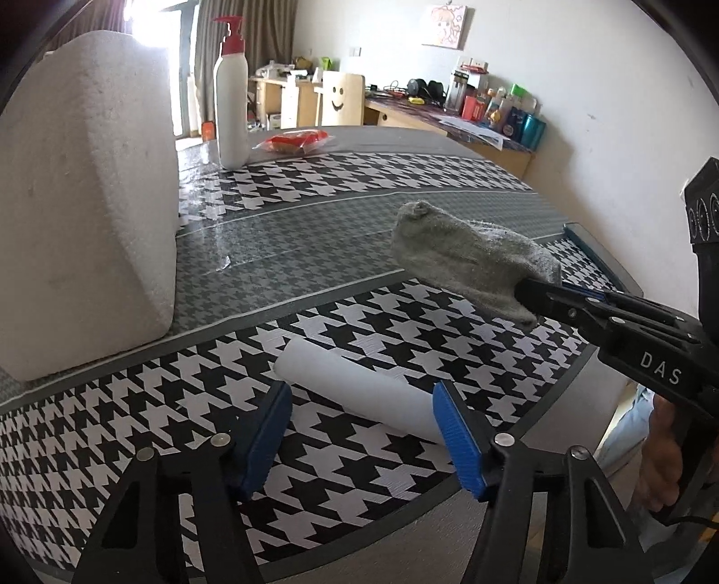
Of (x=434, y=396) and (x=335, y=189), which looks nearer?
(x=434, y=396)

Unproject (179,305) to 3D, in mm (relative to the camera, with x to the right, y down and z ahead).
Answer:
(-114, -4, 147)

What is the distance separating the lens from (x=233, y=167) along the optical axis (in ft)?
0.879

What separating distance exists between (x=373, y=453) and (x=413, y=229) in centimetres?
11.8

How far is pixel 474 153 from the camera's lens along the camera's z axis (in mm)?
470

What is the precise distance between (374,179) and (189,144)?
10.825 ft

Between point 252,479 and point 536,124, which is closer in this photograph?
point 252,479

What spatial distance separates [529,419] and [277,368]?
143 millimetres

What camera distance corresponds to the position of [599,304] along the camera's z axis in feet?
0.313

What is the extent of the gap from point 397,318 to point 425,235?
52 mm

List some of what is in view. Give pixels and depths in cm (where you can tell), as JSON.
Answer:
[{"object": "sock", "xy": [463, 260], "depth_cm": 14.1}, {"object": "red packet", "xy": [292, 141], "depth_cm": 30.0}, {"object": "big white foam block", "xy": [86, 188]}, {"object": "white foam roll", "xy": [360, 387], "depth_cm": 12.4}, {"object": "white pump bottle", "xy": [232, 103], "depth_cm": 20.8}]

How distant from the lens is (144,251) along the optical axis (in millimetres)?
98

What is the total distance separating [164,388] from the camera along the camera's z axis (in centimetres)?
11.4

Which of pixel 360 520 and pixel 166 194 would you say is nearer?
pixel 360 520

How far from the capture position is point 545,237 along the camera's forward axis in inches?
11.04

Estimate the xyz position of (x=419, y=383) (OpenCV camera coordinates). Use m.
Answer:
(0.030, 0.037, 0.139)

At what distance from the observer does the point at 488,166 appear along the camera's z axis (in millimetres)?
426

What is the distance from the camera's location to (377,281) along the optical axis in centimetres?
18.2
